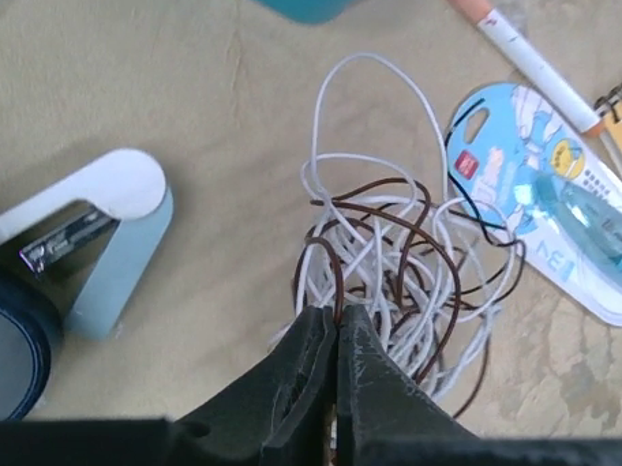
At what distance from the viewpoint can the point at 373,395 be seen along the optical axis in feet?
0.283

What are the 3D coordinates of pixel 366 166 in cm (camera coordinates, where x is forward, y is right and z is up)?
(27.5, 2.6, 3.1)

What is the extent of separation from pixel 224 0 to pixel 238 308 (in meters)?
0.133

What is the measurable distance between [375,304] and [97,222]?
11.7cm

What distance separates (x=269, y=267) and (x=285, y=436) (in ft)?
0.629

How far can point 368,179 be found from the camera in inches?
10.86

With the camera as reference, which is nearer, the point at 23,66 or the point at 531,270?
the point at 23,66

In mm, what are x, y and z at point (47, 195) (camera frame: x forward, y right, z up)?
(209, -89, 13)

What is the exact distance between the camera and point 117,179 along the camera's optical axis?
21.6cm

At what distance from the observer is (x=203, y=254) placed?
25.2cm

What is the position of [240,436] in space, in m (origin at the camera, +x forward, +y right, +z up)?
(0.070, -0.008, -0.024)

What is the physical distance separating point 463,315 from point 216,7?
0.184 meters

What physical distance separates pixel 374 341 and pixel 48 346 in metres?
0.117

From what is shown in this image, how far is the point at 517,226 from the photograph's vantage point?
298mm

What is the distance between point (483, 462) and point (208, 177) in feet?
0.756

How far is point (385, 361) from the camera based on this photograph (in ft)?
0.333

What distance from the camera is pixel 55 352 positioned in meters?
0.195

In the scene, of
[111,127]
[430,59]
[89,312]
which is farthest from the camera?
[430,59]

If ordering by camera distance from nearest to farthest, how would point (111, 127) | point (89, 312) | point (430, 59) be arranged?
point (89, 312) < point (111, 127) < point (430, 59)

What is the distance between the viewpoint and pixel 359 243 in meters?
0.269

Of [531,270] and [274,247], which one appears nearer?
[274,247]

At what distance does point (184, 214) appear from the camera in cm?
25.0

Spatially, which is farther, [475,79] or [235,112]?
[475,79]
